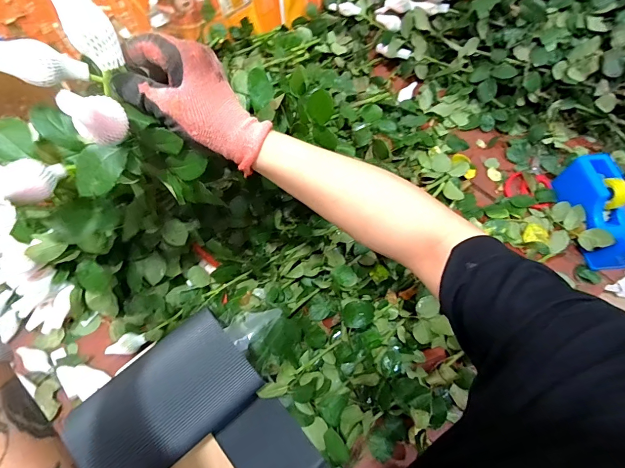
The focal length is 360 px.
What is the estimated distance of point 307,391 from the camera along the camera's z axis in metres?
0.50

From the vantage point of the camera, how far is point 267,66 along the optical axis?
70.6 cm

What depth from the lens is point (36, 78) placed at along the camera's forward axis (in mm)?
290

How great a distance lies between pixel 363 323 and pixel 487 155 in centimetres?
55.6

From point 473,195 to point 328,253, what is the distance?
353mm

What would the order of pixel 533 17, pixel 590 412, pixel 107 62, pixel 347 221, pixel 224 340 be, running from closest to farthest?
pixel 590 412, pixel 107 62, pixel 347 221, pixel 224 340, pixel 533 17

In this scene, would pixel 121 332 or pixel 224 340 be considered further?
pixel 121 332

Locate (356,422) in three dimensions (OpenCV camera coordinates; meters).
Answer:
(0.062, 0.270, 0.514)

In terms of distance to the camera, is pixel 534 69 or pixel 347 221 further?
pixel 534 69

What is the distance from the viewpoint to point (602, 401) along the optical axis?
0.698ft

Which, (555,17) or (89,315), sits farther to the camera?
(555,17)

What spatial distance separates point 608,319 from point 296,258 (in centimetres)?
47.1

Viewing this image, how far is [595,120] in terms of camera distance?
2.796 feet

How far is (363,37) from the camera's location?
3.329 ft

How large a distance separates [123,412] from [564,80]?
42.13 inches

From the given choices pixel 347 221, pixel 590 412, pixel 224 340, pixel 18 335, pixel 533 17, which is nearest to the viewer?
pixel 590 412

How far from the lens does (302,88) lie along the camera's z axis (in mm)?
543

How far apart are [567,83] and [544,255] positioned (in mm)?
424

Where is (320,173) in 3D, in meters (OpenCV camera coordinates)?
(0.007, -0.056, 0.329)

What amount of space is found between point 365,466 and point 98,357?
1.585 feet

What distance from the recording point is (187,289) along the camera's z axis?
64.4 centimetres

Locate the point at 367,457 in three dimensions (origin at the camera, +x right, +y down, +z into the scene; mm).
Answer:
(83, 344, 554)

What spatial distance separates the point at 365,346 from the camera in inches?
22.31
